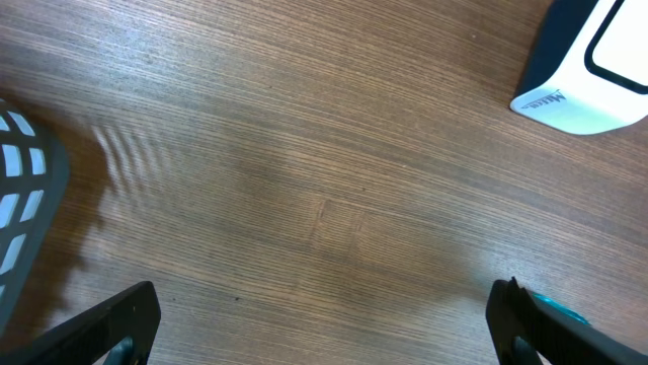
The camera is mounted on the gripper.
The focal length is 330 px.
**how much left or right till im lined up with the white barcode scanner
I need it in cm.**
19.6 cm right.

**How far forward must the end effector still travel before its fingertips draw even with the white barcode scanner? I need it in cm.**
18.1 cm or so.

